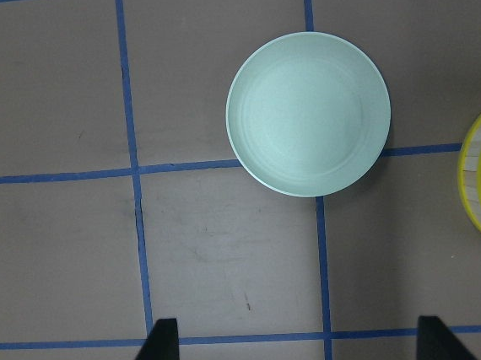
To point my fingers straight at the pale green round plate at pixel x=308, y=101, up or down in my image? Up
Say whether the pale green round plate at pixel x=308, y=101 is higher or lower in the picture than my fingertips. Higher
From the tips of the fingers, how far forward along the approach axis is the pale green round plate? About 351mm
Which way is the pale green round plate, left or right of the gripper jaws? Right
